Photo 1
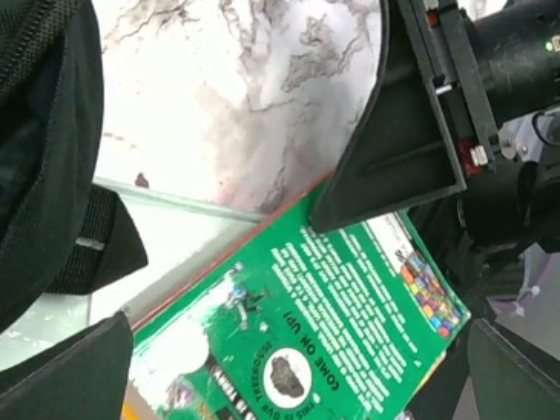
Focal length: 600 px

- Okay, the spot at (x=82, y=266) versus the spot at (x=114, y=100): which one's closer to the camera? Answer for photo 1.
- The spot at (x=82, y=266)
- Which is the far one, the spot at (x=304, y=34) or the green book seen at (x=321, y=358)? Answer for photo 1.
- The spot at (x=304, y=34)
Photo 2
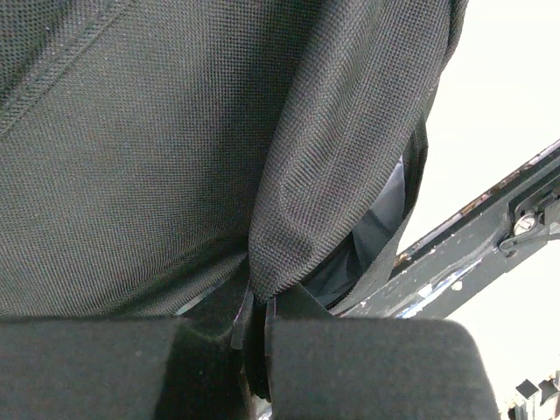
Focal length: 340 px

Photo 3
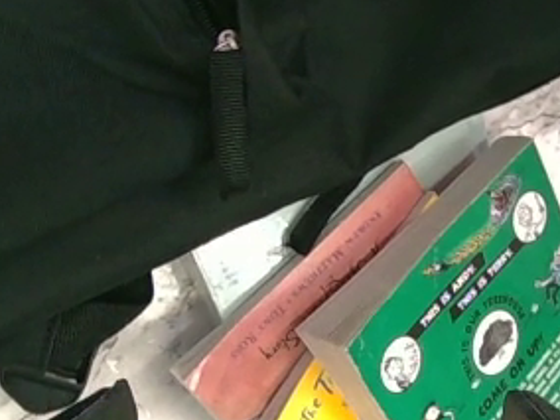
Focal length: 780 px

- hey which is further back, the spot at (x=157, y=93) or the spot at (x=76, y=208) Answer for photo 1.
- The spot at (x=157, y=93)
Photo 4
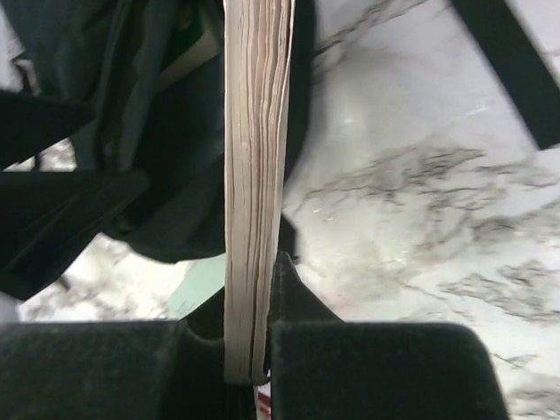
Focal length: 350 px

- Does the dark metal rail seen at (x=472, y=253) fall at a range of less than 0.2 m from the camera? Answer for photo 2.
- No
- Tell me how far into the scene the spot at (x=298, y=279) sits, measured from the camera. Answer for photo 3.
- 0.303 m
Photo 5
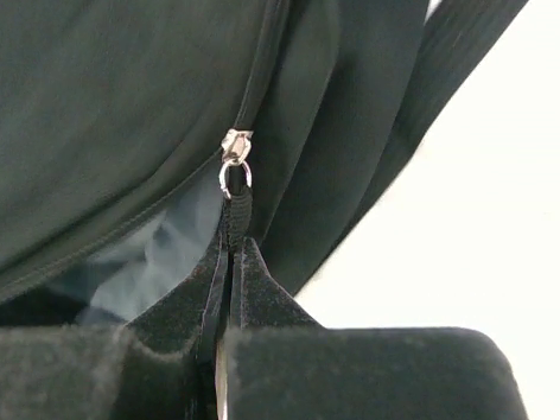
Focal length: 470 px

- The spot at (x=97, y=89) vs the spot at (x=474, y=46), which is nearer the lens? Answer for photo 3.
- The spot at (x=97, y=89)
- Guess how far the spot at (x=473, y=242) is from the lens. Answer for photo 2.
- 0.368 m
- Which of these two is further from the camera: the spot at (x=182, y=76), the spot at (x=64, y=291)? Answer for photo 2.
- The spot at (x=64, y=291)
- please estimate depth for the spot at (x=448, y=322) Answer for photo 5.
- 0.203 m
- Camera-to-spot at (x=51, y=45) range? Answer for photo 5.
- 0.198 m
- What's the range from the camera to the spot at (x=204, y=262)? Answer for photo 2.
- 0.189 m
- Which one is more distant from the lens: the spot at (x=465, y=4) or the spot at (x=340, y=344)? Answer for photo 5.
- The spot at (x=465, y=4)
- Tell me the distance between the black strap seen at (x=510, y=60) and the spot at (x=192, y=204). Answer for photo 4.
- 0.228 m
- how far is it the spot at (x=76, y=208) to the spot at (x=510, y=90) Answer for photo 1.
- 0.207 m
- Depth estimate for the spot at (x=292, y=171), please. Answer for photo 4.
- 0.299 m
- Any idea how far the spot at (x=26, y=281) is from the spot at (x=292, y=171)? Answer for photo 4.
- 0.198 m
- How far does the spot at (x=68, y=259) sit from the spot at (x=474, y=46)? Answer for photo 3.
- 0.159 m
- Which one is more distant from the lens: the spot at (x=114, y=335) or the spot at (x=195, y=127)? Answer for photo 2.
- The spot at (x=195, y=127)
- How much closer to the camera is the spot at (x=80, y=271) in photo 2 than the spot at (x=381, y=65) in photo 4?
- 0.094 m
